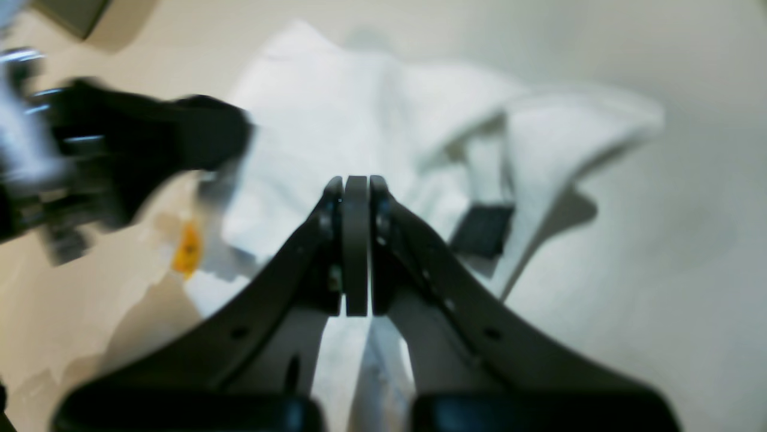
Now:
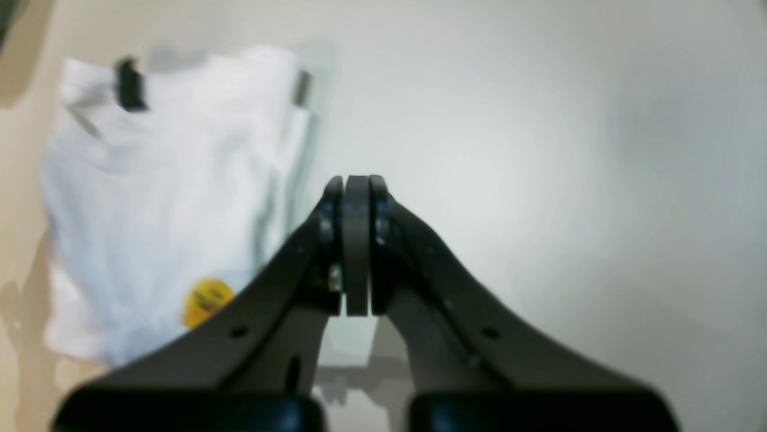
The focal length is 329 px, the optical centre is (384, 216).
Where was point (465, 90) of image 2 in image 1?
[537, 96]
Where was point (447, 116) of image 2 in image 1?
[513, 116]
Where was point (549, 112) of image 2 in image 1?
[624, 130]
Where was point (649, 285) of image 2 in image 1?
[712, 339]
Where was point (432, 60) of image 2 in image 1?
[509, 63]
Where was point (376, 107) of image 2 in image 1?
[442, 97]
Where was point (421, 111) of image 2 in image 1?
[487, 108]
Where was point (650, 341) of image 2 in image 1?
[701, 406]
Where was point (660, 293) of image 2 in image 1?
[724, 352]
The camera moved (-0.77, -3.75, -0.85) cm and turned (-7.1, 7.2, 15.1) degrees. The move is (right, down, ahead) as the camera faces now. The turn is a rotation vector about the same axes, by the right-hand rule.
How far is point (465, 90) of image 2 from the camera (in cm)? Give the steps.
Match in image 1: (537, 96)
Lens distortion: small
With the camera's turn undone = (537, 96) rotated by (7.1, -7.2, -15.1) degrees = (456, 22)
Disparity in y = 22 − 90 = -68 px
Pixels from centre = 22 − 216 = -194 px
Depth = (focal length × move down − pixels from centre × move ahead) / disparity = (329 × (-3.75) − (-194) × (-0.85)) / (-68) = (-1233.75 − 164.9) / (-68) = -1398.65 / (-68) = 20.6 cm
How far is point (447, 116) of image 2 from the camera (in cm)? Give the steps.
Match in image 1: (513, 116)
Lens distortion: small
With the camera's turn undone = (513, 116) rotated by (7.1, -7.2, -15.1) degrees = (437, 49)
Disparity in y = 49 − 116 = -67 px
Pixels from centre = 49 − 216 = -167 px
Depth = (focal length × move down − pixels from centre × move ahead) / disparity = (329 × (-3.75) − (-167) × (-0.85)) / (-67) = (-1233.75 − 141.95) / (-67) = -1375.7 / (-67) = 20.5 cm
